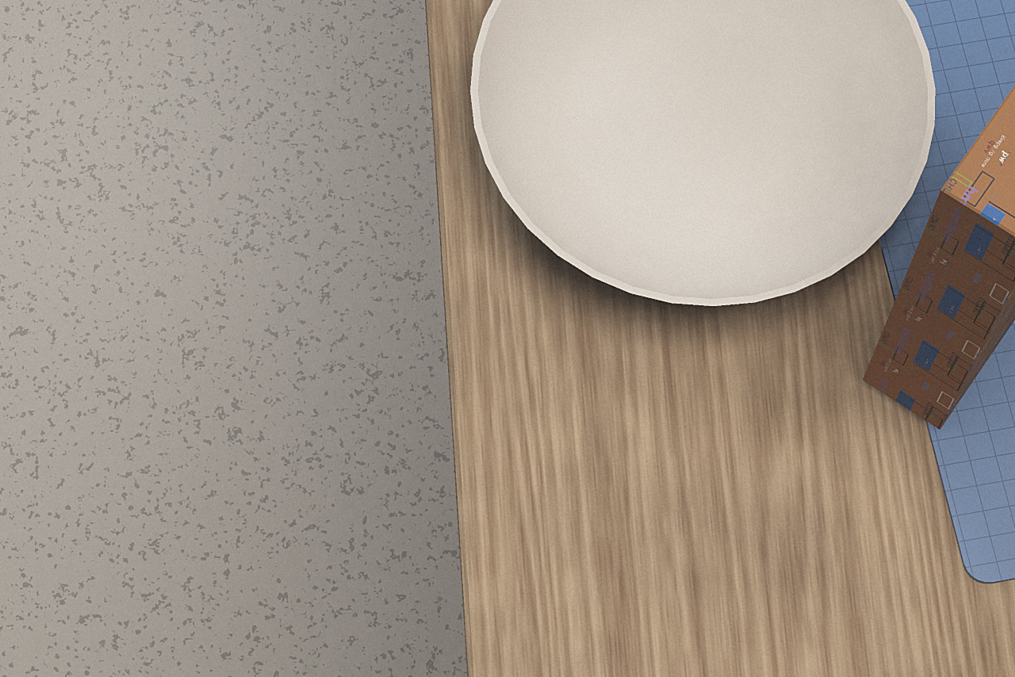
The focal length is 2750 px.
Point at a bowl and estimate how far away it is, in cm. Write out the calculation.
Location: (704, 135)
Endpoints: (482, 152), (928, 152)
Size in the image = 928 - 482 = 446 px
Actual size ≈ 17.8 cm
Depth = focal length × actual size / size in the image = 2750 × 17.8 / 446 = 109.8 cm
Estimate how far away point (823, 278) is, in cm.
107.5
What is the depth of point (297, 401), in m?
1.786
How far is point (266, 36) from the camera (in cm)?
188.1
